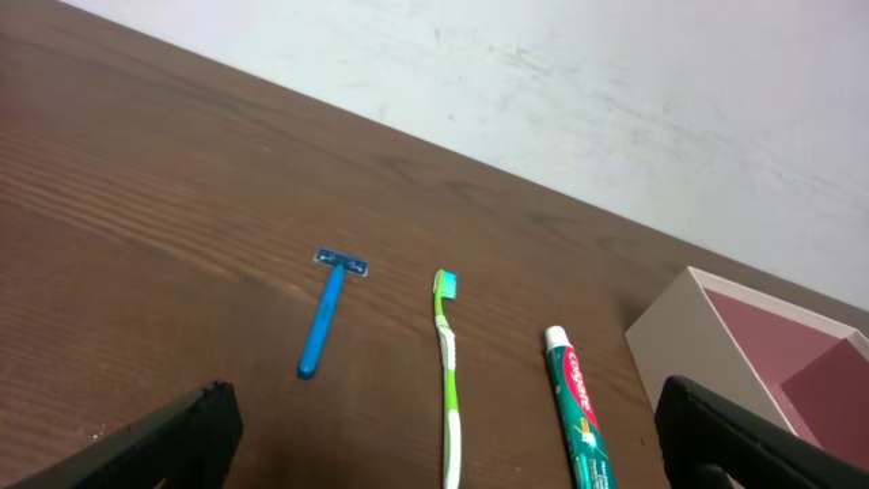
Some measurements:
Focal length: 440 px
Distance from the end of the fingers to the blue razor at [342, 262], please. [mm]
274 mm.
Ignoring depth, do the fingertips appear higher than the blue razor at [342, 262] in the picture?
No.
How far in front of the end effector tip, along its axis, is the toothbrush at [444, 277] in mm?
Roughly 256 mm.
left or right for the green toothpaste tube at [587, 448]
Right!
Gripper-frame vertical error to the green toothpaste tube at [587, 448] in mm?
Around 174 mm down, I think.
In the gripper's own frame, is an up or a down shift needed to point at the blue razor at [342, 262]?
In the gripper frame, the vertical direction toward the blue razor at [342, 262] is down.
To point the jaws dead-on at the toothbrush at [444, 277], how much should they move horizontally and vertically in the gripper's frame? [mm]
Move 6 mm to the right and 119 mm down.
